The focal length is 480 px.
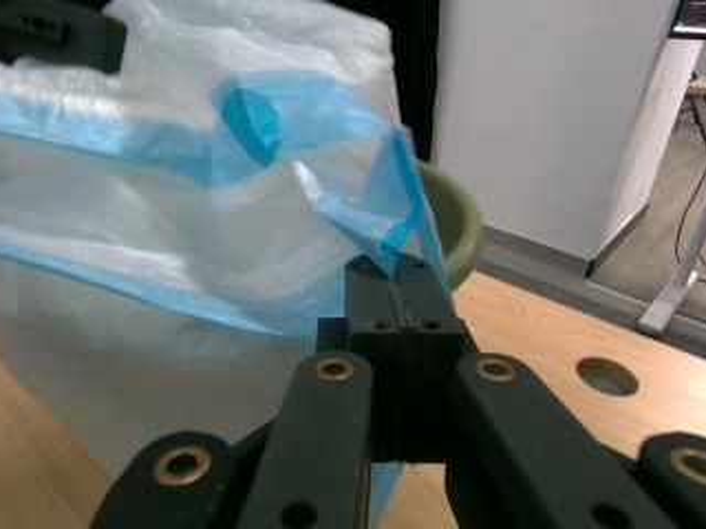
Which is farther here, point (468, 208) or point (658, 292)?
point (658, 292)

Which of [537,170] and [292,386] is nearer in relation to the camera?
[292,386]

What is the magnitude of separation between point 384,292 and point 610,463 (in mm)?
51

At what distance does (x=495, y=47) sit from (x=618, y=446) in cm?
162.7

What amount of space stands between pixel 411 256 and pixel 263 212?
44 mm

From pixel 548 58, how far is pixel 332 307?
5.751 feet

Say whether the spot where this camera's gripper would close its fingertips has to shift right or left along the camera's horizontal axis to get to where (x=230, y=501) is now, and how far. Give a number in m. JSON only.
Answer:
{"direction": "left", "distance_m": 0.020}

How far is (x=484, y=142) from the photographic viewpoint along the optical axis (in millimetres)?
1835

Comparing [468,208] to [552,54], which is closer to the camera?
[468,208]

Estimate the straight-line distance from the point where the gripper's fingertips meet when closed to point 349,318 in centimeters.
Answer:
3.0

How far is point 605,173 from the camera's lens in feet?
5.338

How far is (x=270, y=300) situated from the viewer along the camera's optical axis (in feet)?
0.404

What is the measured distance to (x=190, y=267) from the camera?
0.133 metres

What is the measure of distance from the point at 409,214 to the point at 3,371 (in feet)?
1.402

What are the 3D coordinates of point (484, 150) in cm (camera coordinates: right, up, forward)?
(50.3, 43.6, 184.8)

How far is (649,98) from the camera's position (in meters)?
1.530

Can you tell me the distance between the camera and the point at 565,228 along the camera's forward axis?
1.775 m

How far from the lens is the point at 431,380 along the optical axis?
8.0cm

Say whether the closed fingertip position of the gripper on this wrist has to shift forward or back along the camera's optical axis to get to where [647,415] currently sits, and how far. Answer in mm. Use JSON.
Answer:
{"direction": "forward", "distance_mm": 268}

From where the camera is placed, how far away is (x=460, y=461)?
0.074 meters

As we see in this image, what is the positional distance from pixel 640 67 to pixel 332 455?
5.790 feet

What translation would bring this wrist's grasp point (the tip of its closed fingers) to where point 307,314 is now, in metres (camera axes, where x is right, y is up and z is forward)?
(-0.018, -0.004, 0.008)

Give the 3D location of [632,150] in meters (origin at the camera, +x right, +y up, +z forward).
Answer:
(0.936, 0.382, 1.620)

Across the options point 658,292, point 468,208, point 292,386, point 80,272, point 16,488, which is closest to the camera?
point 292,386

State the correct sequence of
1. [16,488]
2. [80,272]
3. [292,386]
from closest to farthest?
[292,386] → [80,272] → [16,488]

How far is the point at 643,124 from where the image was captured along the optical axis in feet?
5.245

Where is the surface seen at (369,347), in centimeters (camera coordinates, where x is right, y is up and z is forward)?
(0.3, -1.4, 7.9)
